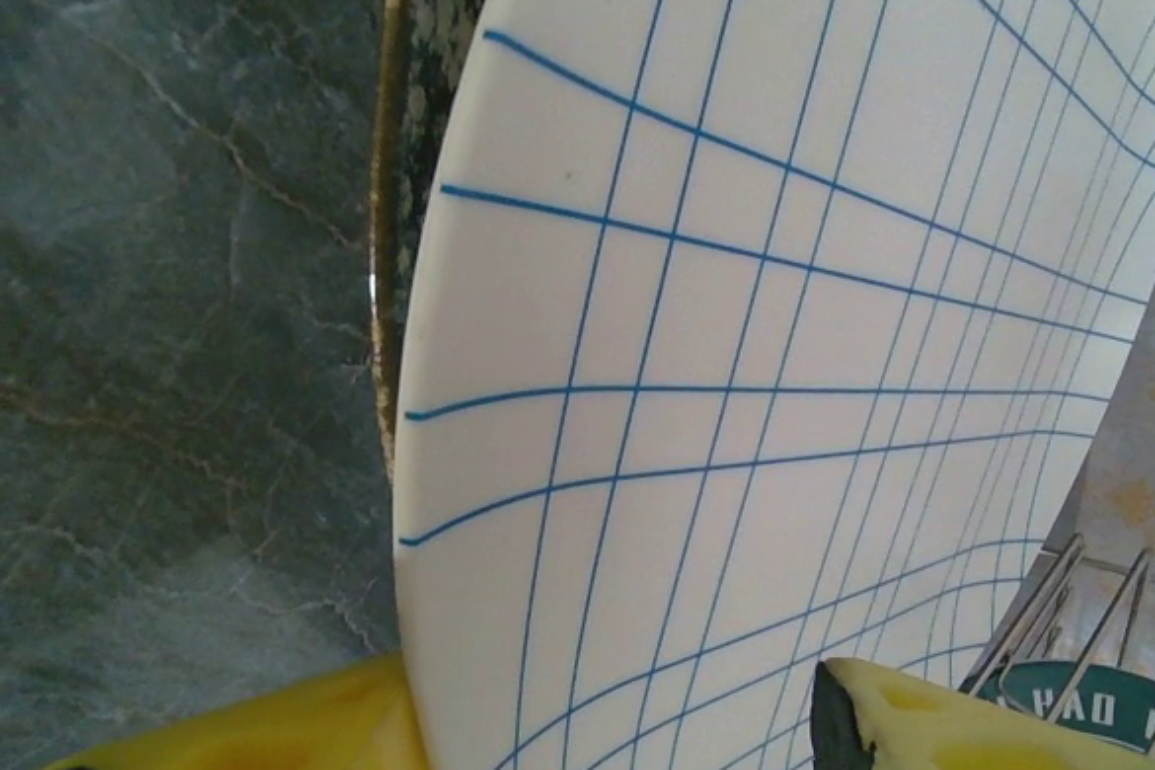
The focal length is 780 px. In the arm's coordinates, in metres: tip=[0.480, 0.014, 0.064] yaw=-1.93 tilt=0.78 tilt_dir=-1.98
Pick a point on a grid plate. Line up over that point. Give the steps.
Grid plate: pixel (790, 334)
Where the gripper would land: (543, 631)
Gap right in the image: about 0.059 m
Gap up in the image: about 0.024 m
Image right, in the arm's axes = (cos(yaw), sin(yaw)) = (cos(-1.93), sin(-1.93)) = (-0.352, -0.936)
Image up, in the arm's axes = (-sin(yaw), cos(yaw)) = (0.936, -0.352)
Move = gap right * image right + gap up * image up = 0.059 * (-0.352, -0.936) + 0.024 * (0.936, -0.352) = (0.002, -0.064) m
Target = tip + move = (0.480, 0.014) + (0.002, -0.064) = (0.482, -0.050) m
Length of the move = sqrt(0.002^2 + (-0.064)^2) = 0.064 m
Lined up to begin with (within 0.02 m)? 0.064 >= 0.02, so no
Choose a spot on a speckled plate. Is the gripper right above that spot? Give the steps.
Speckled plate: pixel (425, 97)
Where the gripper would land: (543, 631)
Gap right in the image: about -0.002 m
Gap up in the image: about 0.068 m
Image right, in the arm's axes = (cos(yaw), sin(yaw)) = (cos(-1.93), sin(-1.93)) = (-0.352, -0.936)
Image up, in the arm's axes = (-sin(yaw), cos(yaw)) = (0.936, -0.352)
Move = gap right * image right + gap up * image up = -0.002 * (-0.352, -0.936) + 0.068 * (0.936, -0.352) = (0.064, -0.022) m
Target = tip + move = (0.480, 0.014) + (0.064, -0.022) = (0.544, -0.008) m
Length of the move = sqrt(0.064^2 + (-0.022)^2) = 0.068 m
Lined up (within 0.02 m)? 0.068 >= 0.02, so no
